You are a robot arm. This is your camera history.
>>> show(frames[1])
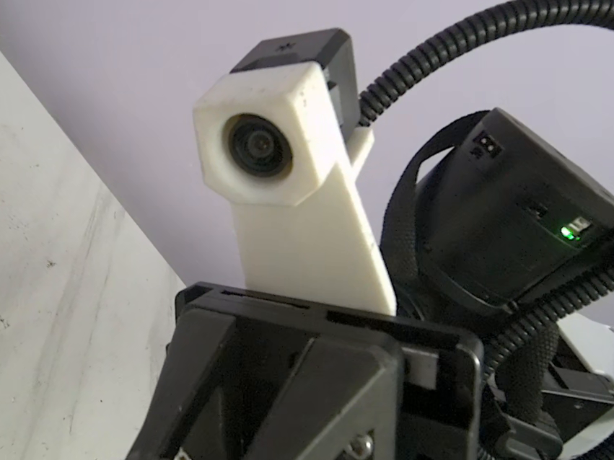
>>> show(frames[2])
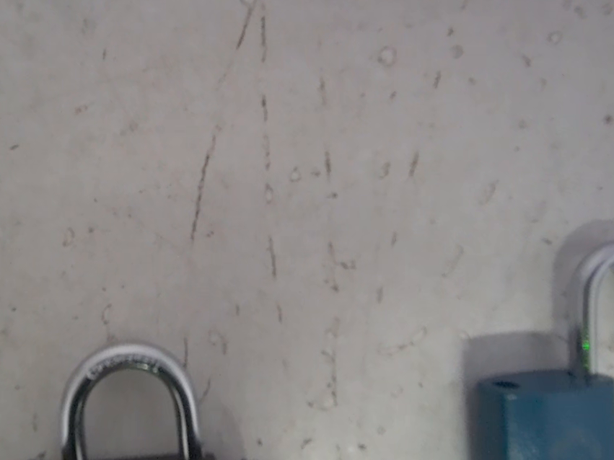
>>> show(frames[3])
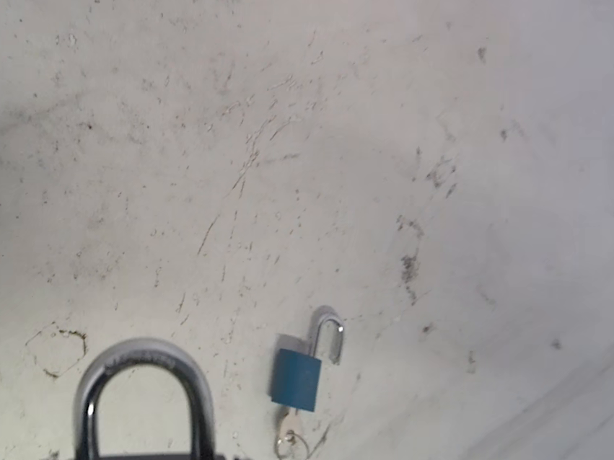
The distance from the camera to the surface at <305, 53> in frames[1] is 13.2cm.
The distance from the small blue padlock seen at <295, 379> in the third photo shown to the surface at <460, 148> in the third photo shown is 20.2cm.
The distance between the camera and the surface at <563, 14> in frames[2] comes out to 12.0cm.
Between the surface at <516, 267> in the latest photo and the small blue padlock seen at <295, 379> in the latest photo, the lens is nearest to the small blue padlock seen at <295, 379> in the latest photo.
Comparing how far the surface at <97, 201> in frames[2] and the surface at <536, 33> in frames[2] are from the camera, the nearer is the surface at <97, 201> in frames[2].
